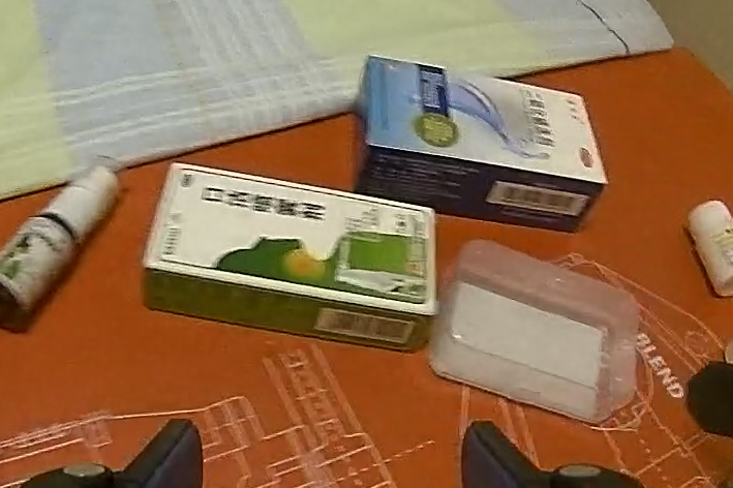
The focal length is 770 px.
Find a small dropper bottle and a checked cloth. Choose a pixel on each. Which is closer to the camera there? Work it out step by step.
Small dropper bottle: pixel (48, 249), depth ~ 29.5 cm
Checked cloth: pixel (249, 27), depth ~ 42.6 cm
Comparison: 29.5 < 42.6
Closer: small dropper bottle
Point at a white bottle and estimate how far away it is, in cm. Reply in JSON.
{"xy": [725, 249], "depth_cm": 37.1}
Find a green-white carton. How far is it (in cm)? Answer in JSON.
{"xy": [291, 254], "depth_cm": 30.6}
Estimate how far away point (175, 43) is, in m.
0.405
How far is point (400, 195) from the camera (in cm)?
36.7
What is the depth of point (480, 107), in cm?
37.1
